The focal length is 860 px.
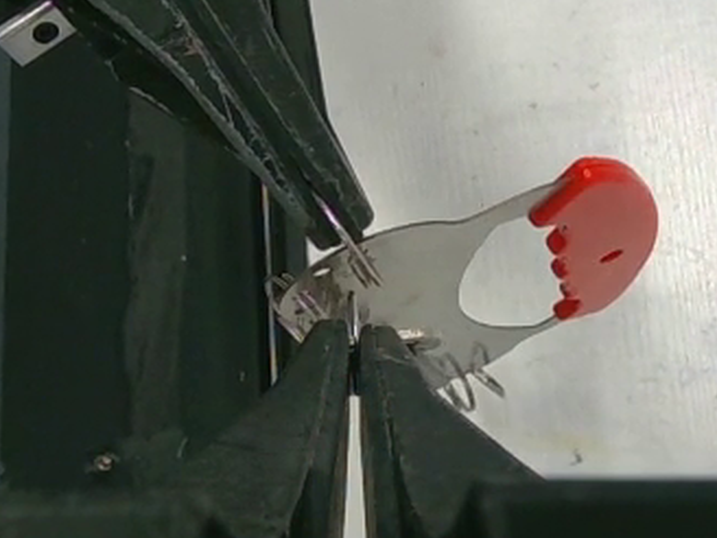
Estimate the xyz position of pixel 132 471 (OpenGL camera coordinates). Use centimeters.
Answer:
(-10.2, -9.1, -39.2)

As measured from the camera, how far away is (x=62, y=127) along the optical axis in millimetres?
437

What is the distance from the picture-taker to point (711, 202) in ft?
1.129

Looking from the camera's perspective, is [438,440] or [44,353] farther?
[44,353]

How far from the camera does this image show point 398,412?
0.101 meters

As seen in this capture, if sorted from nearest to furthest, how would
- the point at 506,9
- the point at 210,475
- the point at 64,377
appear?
the point at 210,475 < the point at 506,9 < the point at 64,377

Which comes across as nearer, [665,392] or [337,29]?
[665,392]

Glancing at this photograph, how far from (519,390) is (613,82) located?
0.450 ft

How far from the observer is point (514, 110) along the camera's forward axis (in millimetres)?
374

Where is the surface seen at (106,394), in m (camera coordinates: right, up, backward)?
(-0.117, -0.058, -0.402)

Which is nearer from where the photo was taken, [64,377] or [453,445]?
[453,445]

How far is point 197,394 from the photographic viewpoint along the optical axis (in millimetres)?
390

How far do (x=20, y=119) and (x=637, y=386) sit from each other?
0.328 meters

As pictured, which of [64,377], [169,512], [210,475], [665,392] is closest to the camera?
[169,512]

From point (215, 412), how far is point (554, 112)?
0.651 feet

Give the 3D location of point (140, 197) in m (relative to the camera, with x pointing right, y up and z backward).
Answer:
(-0.105, 0.034, -0.417)

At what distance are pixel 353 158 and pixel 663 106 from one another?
13.6cm

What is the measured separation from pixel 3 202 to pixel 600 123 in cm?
29.5

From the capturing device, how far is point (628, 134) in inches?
14.10

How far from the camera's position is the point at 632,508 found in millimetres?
33

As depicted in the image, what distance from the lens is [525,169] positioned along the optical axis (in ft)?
1.205

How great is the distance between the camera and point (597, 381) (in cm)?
34.4

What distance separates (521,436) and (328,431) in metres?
0.258
